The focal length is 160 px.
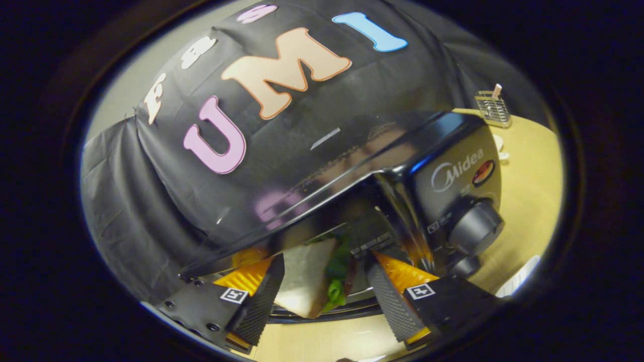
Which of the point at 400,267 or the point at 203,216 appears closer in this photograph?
the point at 400,267

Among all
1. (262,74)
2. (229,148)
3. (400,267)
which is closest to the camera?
(400,267)

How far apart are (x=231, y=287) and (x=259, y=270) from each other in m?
0.031

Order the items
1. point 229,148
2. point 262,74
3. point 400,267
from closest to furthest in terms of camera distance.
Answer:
point 400,267
point 262,74
point 229,148

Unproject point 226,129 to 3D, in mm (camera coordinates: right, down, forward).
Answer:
(-368, -245, 495)

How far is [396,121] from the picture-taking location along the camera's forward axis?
1.532 feet

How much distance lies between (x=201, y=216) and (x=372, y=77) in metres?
0.981

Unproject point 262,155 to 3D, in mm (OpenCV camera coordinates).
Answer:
(-230, -134, 559)

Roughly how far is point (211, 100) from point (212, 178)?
37.7cm

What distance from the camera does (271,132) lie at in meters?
0.512

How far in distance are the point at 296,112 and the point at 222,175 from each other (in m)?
0.427

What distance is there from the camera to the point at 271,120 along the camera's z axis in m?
0.486

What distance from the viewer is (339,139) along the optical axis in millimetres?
518

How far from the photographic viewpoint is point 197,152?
1.753 ft

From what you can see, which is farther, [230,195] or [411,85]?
[230,195]

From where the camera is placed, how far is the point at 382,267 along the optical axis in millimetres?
100

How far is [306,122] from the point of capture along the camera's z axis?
492 mm

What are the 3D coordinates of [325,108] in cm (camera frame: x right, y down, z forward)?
(-0.2, -28.5, 46.5)

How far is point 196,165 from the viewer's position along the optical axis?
22.04 inches

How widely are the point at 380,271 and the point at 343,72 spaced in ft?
1.848

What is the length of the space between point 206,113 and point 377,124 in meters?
0.634

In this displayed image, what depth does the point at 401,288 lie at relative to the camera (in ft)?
0.234

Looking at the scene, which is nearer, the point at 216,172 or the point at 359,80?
the point at 359,80
